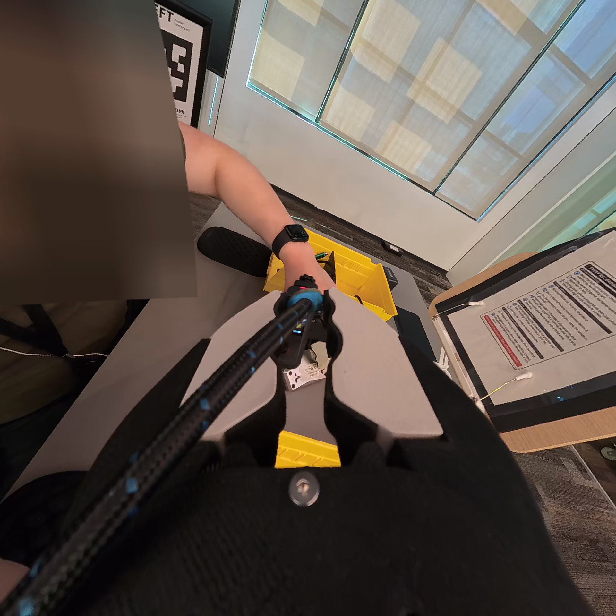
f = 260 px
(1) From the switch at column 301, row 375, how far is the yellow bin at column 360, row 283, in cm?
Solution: 39.5 centimetres
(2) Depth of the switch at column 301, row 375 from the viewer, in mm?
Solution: 462 millimetres
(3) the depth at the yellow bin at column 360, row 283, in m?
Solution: 0.764 metres
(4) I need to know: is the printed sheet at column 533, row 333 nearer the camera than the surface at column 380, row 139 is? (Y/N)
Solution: Y
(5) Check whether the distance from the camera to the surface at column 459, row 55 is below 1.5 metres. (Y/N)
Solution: N
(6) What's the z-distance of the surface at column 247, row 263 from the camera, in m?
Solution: 0.609 metres
